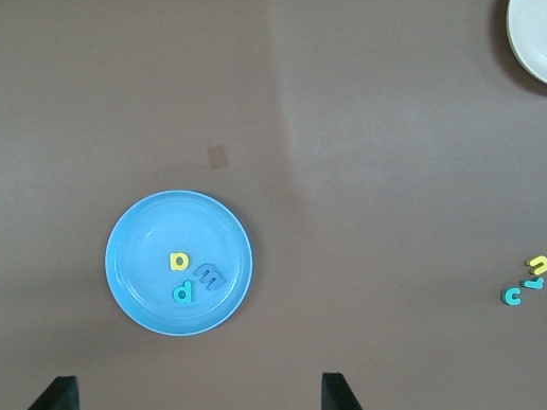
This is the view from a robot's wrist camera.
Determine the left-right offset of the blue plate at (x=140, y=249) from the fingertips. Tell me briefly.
Looks like 4.4 in to the left.
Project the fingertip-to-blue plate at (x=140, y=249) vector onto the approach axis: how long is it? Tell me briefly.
16.0 in from the fingertips.
